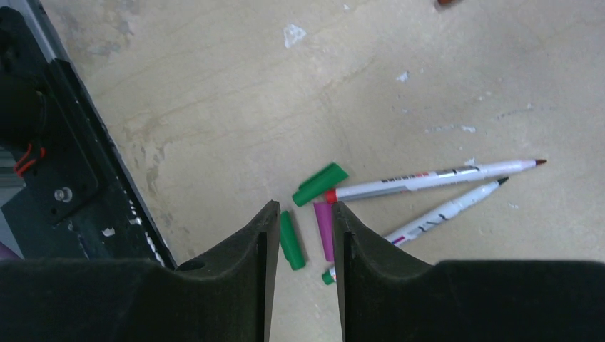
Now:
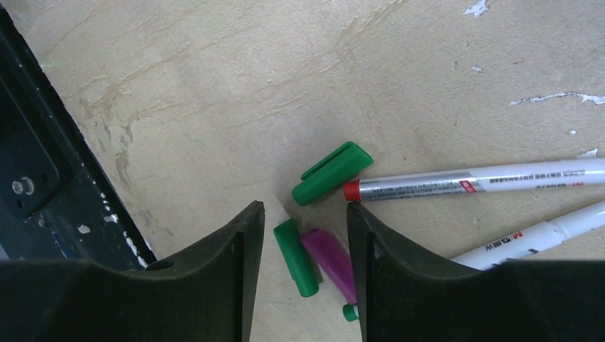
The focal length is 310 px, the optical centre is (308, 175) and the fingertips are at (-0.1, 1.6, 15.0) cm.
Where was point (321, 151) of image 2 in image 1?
[309, 163]
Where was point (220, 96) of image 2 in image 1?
[238, 126]
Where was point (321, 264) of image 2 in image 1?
[307, 244]
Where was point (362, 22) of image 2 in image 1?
[336, 81]
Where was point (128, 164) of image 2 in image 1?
[157, 176]
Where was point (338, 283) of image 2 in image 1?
[319, 257]
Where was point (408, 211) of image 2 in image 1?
[369, 204]
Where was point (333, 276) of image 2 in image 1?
[315, 253]
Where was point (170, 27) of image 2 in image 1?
[205, 79]
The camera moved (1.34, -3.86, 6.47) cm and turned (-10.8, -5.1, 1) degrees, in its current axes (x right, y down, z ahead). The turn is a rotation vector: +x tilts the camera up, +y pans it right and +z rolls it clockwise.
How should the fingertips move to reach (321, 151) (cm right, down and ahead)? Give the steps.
Match in image 1: (309, 163)
Lens distortion: small
Corrected for the turn = (309, 163) rotated by (10.8, 5.1, -1) degrees = (336, 103)
Shift in y = 103 − 151 = -48 px
Pixels from centre = 103 − 175 = -72 px
Depth = (focal length × move down − pixels from centre × move ahead) / shift = (310 × (-3.86) − (-72) × 6.47) / (-48) = (-1196.6 − (-465.84)) / (-48) = -730.76 / (-48) = 15.2 cm
Right of the camera = (x − centre x) × depth / focal length = (321 − 308) × 15.2 / 310 = 0.6 cm
Down from the camera = (y − centre y) × depth / focal length = (151 − 175) × 15.2 / 310 = -1.2 cm
Offset = (right, down, depth) − fingertips = (0.6, -1.2, 15.2) − (-0.1, 1.6, 15.0) = (0.7, -2.8, 0.2) cm
Would closing now pinch that exact spot? no
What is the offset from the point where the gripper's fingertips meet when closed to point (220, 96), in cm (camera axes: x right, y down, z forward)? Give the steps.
Match in image 1: (238, 126)
Lens distortion: small
Corrected for the turn = (238, 126) rotated by (10.8, 5.1, -1) degrees = (263, 66)
Shift in x = 263 − 220 = 43 px
Pixels from centre = 263 − 308 = -45 px
Depth = (focal length × move right − pixels from centre × move ahead) / shift = (310 × 1.34 − (-45) × 6.47) / 43 = (415.4 − (-291.15)) / 43 = 706.55 / 43 = 16.4 cm
Right of the camera = (x − centre x) × depth / focal length = (220 − 308) × 16.4 / 310 = -4.7 cm
Down from the camera = (y − centre y) × depth / focal length = (96 − 175) × 16.4 / 310 = -4.2 cm
Offset = (right, down, depth) − fingertips = (-4.7, -4.2, 16.4) − (-0.1, 1.6, 15.0) = (-4.6, -5.8, 1.4) cm
Would closing now pinch that exact spot? no
